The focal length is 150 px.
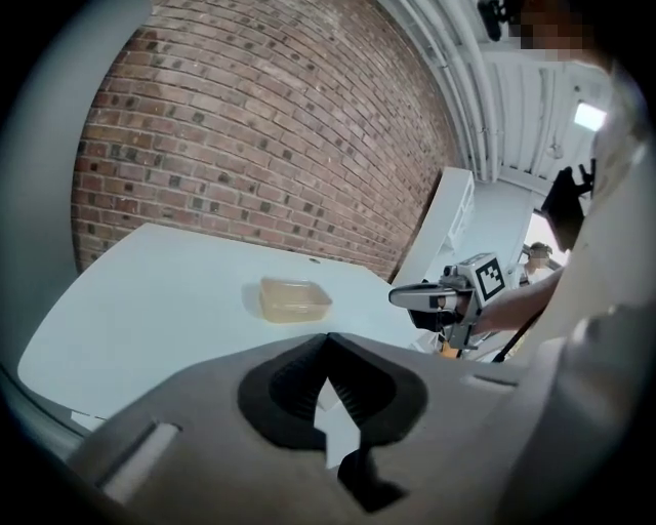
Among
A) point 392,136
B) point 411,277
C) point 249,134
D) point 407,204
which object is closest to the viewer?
point 249,134

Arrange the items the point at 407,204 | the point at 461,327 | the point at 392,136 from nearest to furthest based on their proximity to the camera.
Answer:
the point at 461,327 → the point at 392,136 → the point at 407,204

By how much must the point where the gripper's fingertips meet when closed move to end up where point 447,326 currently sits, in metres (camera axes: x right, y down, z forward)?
(0.198, 0.060, 0.107)

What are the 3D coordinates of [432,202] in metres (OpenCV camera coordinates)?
(1.112, -0.632, 1.420)

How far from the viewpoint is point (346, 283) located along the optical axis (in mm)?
682

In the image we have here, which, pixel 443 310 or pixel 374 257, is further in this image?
pixel 374 257

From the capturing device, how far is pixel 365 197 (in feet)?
2.903

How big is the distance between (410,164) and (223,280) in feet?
4.390

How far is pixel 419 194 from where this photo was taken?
3.986 feet

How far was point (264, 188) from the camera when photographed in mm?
571

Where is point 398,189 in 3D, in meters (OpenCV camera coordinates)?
(0.514, -0.532, 1.021)

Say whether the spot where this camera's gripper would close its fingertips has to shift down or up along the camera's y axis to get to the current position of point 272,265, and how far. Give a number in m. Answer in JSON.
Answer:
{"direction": "up", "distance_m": 0.040}

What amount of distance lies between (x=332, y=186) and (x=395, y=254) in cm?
97.3

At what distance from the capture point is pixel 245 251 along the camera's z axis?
1.774 feet

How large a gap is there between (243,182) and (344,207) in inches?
20.91

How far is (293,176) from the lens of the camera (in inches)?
24.06

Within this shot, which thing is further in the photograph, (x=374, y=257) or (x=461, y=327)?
(x=374, y=257)

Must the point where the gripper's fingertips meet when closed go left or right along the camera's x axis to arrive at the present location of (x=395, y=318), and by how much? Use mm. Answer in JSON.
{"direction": "right", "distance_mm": 250}

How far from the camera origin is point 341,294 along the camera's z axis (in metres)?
0.562

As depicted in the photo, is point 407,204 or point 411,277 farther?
point 411,277

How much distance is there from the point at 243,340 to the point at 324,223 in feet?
2.259

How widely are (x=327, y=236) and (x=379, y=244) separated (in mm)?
525

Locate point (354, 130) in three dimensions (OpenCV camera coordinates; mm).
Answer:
(131, -663, 641)

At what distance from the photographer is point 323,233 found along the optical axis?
0.839m

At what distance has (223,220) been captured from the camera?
1.762ft

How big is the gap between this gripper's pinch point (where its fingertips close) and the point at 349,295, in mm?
479

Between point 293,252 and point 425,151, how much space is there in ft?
4.450
